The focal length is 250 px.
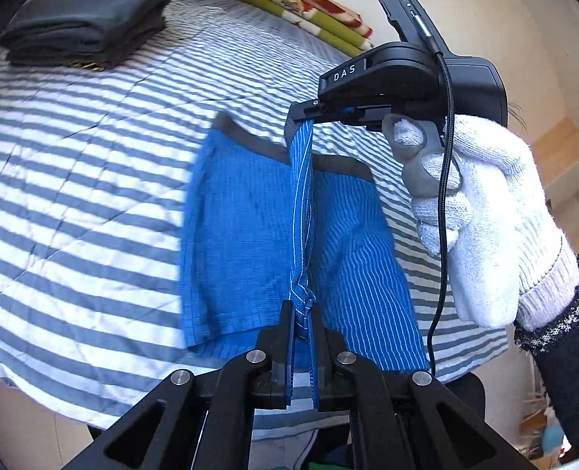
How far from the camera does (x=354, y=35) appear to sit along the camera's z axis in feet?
3.22

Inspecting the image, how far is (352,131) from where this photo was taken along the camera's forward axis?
379 millimetres

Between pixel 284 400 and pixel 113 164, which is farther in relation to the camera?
pixel 113 164

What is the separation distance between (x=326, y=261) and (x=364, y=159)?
243 millimetres

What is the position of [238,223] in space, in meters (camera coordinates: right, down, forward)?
(-0.036, -0.008, 0.167)

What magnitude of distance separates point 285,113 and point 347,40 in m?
1.22

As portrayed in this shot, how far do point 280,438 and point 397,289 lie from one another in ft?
0.42

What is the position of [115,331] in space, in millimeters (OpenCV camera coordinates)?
(-99, 53, 102)

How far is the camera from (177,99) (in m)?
0.21

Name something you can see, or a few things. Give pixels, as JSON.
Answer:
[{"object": "striped bed", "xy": [81, 195]}]

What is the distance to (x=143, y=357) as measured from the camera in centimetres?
10.4

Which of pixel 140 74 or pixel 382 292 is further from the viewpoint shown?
pixel 140 74

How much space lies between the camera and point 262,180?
195 millimetres

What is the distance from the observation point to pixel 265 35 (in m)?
0.49

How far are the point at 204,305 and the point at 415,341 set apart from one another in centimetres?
13.1

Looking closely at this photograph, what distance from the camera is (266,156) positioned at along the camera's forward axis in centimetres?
21.3

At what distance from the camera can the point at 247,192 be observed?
0.597ft

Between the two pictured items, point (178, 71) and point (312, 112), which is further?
point (178, 71)
